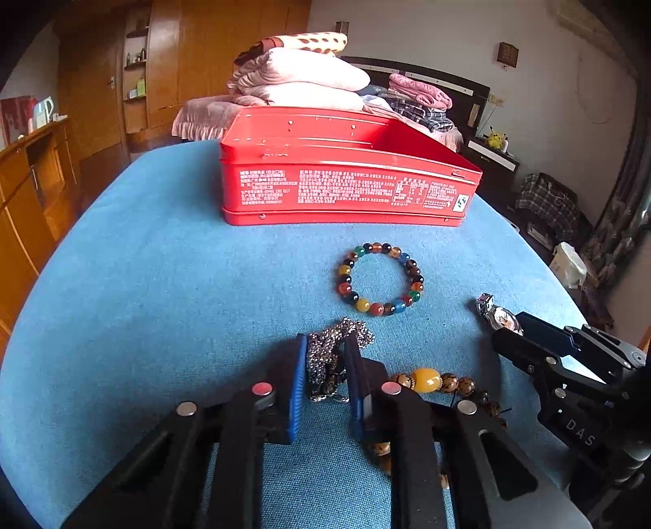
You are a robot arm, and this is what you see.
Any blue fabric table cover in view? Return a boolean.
True
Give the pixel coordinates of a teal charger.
I don't see a teal charger.
